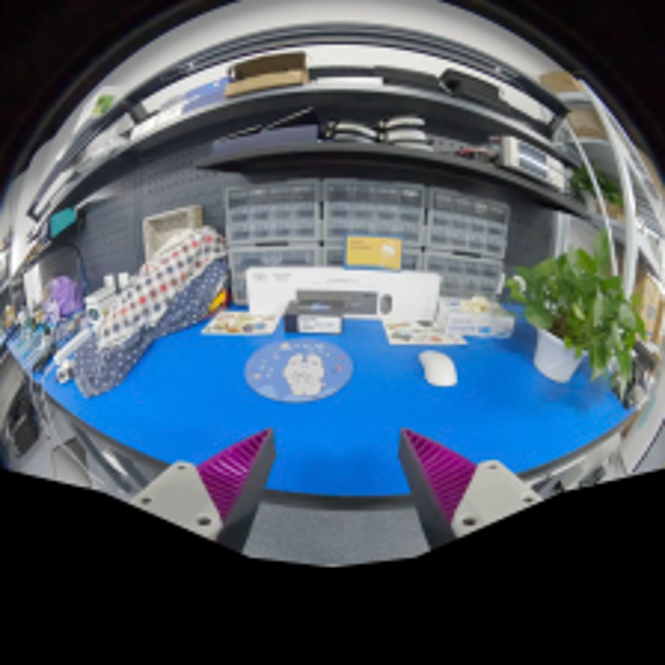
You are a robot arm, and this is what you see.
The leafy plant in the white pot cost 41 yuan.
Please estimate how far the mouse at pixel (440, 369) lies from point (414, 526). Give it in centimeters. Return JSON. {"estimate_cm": 85.8}
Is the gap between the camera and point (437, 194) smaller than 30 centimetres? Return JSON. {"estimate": false}
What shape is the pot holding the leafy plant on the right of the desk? It is a tapered cup shape, wider at the top than at the bottom.
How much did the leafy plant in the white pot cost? The plant cost 41 yuan.
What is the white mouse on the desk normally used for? Controlling a computer cursor
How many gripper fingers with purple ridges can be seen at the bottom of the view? There are two gripper fingers with purple ridges.
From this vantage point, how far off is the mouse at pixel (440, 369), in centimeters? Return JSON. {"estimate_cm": 45.7}
